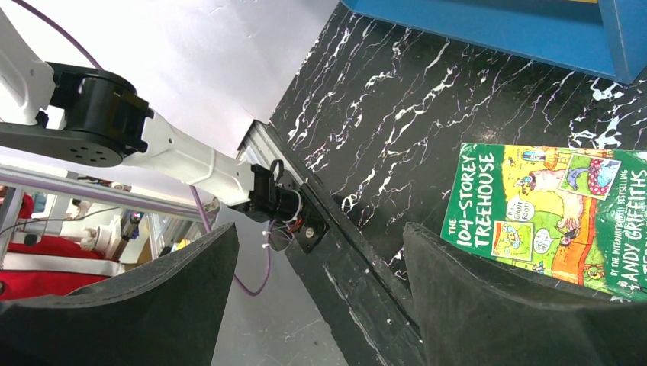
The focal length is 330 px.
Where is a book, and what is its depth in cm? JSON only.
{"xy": [546, 211], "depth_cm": 33.2}
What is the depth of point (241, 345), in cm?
67.6
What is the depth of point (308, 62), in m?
0.77
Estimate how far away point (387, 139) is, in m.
0.54
